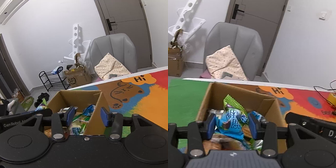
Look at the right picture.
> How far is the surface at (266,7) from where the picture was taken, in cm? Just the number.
166.6
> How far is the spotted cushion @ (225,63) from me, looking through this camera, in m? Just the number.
0.947
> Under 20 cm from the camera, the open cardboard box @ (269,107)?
Nope
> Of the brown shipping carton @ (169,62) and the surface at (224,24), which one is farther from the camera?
brown shipping carton @ (169,62)
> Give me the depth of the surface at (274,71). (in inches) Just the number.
78.1
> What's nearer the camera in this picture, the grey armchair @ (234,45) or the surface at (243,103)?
surface at (243,103)
